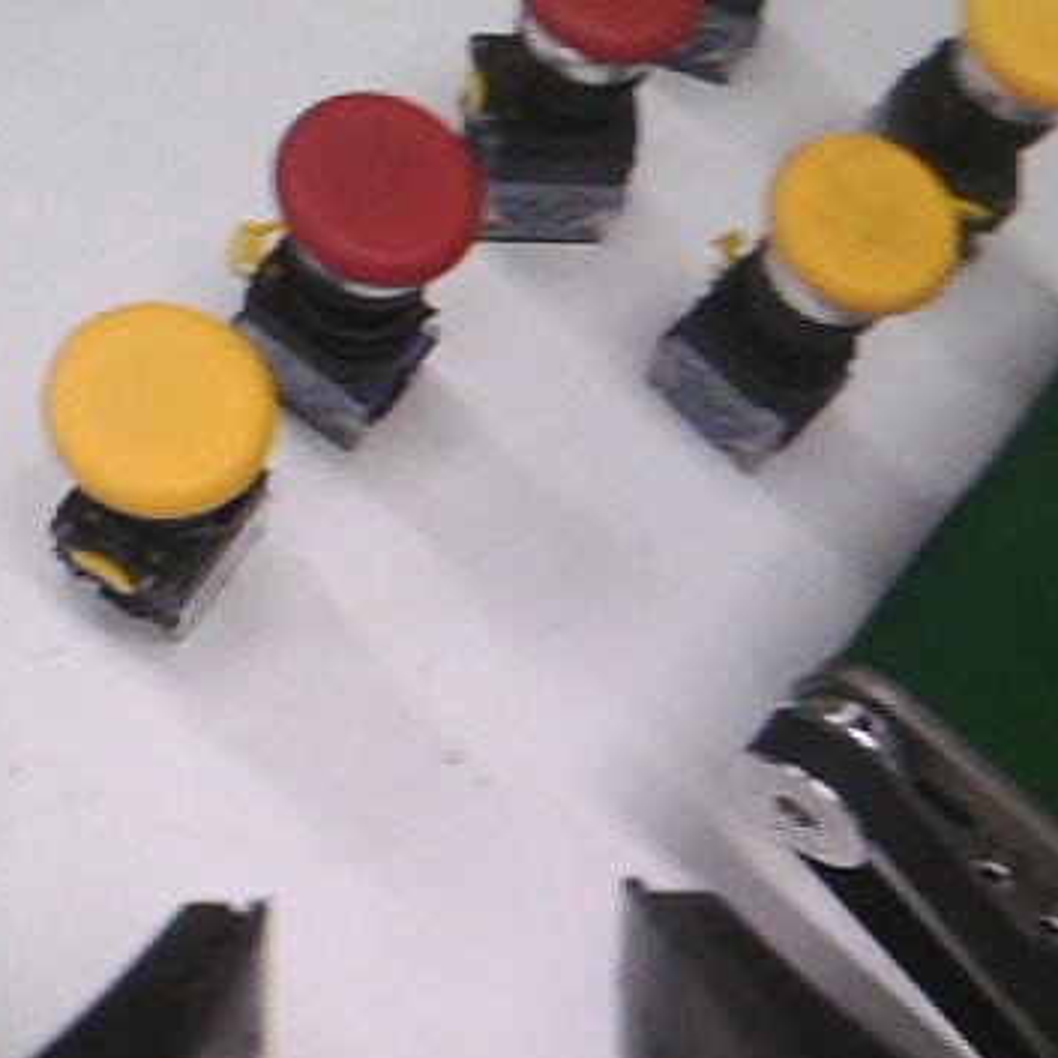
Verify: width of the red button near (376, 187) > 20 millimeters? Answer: yes
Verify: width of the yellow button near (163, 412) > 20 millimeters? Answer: yes
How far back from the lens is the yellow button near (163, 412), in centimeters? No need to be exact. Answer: Approximately 24 centimeters.
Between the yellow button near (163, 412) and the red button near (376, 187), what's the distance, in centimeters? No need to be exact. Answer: Around 6 centimeters, point to point.
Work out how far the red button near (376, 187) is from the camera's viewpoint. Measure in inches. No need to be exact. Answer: Depth: 10 inches.
